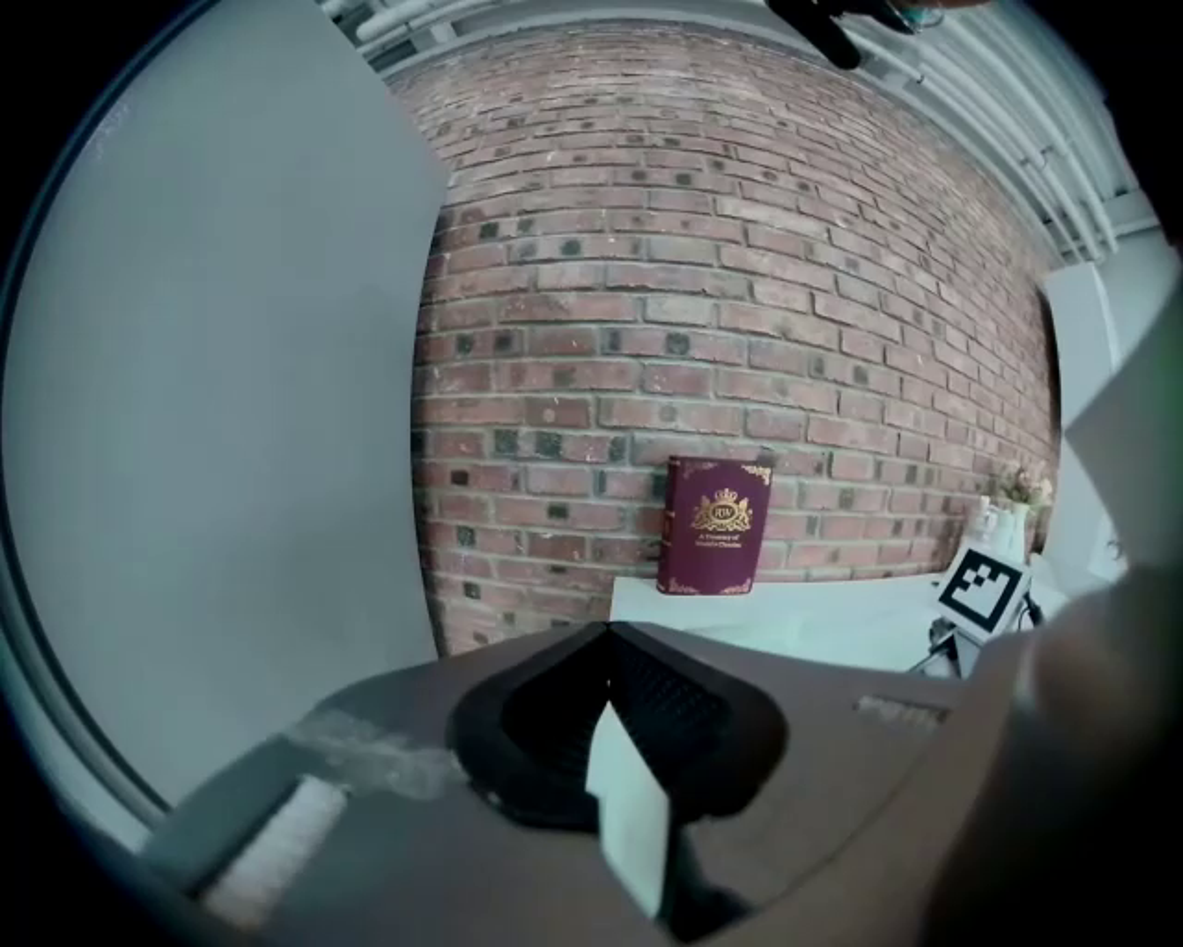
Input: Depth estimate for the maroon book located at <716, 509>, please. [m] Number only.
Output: 0.396
